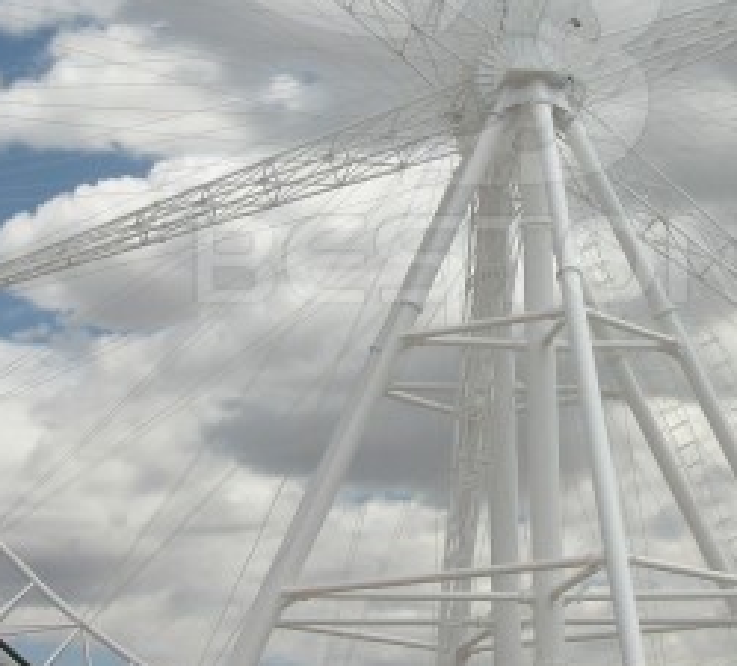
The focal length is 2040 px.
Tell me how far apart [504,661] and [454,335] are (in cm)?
476

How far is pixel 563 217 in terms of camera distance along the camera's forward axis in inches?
1094

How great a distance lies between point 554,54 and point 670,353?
202 inches

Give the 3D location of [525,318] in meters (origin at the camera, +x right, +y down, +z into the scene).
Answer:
(2.12, -0.20, 27.46)

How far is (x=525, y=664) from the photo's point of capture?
2961 centimetres

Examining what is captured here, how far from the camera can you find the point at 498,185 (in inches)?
1205

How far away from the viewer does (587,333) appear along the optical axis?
26.2 metres

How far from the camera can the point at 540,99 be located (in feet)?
98.2

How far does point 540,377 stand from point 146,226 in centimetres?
612

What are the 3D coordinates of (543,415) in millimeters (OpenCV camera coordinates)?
(2431, 1149, 28351)

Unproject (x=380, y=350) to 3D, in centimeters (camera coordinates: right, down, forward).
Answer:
(17, 24, 2799)

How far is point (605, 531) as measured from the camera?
24702 millimetres

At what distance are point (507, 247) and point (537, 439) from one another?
3548mm

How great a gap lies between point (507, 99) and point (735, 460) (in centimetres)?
655

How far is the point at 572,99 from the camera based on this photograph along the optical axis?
30491 mm

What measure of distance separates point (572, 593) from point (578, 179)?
624 centimetres

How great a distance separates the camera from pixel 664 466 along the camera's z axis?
28.5 meters

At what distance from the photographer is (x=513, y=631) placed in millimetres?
29292
